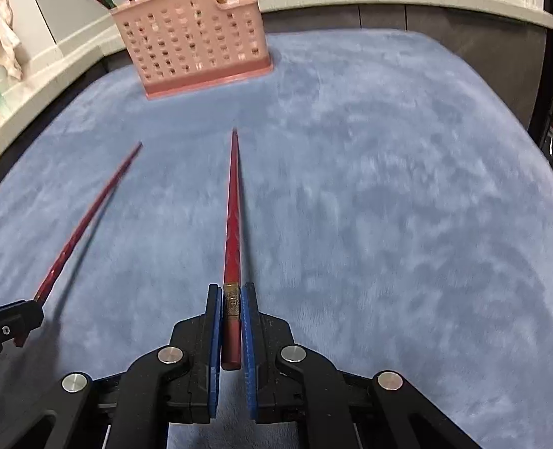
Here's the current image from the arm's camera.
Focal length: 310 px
I'm trying to figure out how much farther back the spot at (455, 90) is than the spot at (317, 365). Any idea (inches)? 8.5 inches.
Need depth of the pink perforated utensil basket at (192, 36) from the camera. (in inches) 12.8 inches.
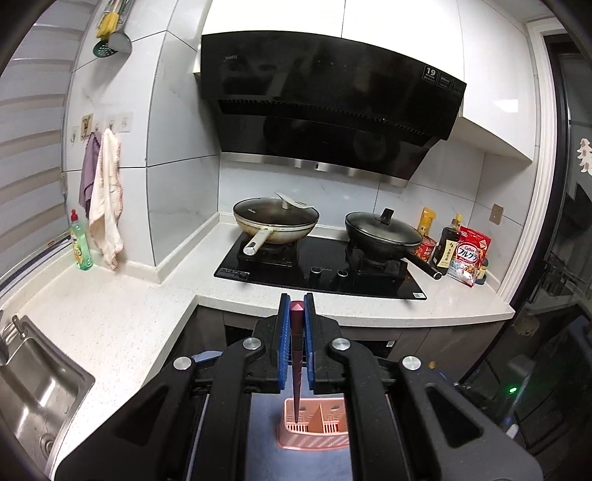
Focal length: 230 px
I'm trying to figure out how much farther back the cream pan at (276, 222) is than the white counter at (111, 314). Any idea (inches)? 11.8 inches.
Need depth of the spot at (173, 299) from the camera. (in inches) 22.3 inches.
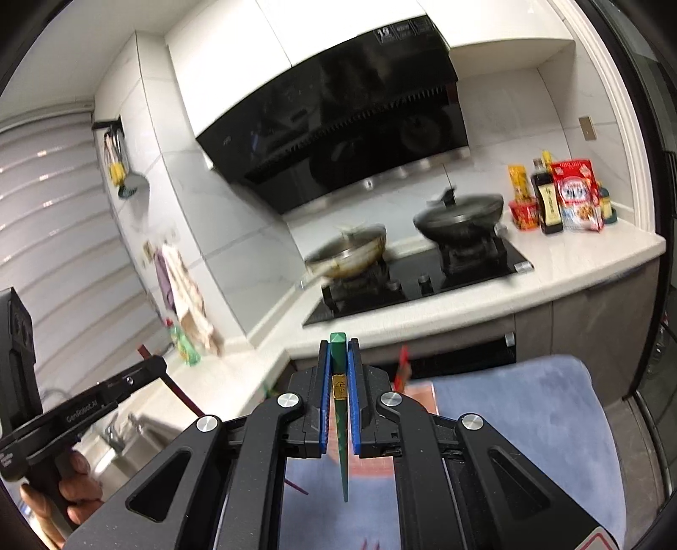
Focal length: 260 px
I'm trying to figure out how much farther back the spot at (177, 137) is than the spot at (426, 419). Any idea (inches)? 25.2 inches.
Need depth of the spot at (253, 359) from the camera. (in inches) 31.6 inches.
